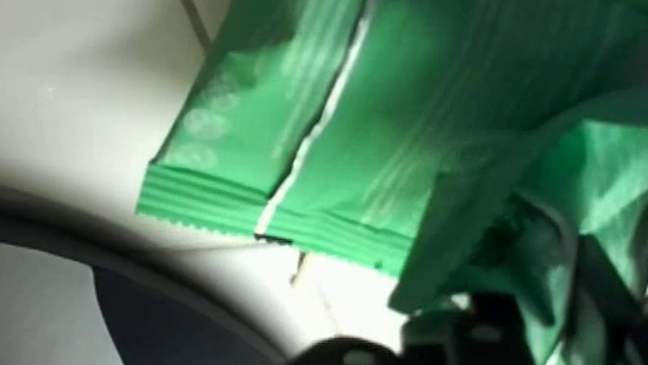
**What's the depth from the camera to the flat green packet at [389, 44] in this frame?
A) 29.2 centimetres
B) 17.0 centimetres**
B) 17.0 centimetres

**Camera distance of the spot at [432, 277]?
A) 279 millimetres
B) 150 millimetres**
B) 150 millimetres

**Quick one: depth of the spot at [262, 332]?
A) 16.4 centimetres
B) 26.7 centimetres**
B) 26.7 centimetres

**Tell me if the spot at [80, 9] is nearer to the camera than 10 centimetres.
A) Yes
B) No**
B) No

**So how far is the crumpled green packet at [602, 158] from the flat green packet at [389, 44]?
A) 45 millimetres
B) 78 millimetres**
A) 45 millimetres

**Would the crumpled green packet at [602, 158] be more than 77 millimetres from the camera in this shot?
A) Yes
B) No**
A) Yes

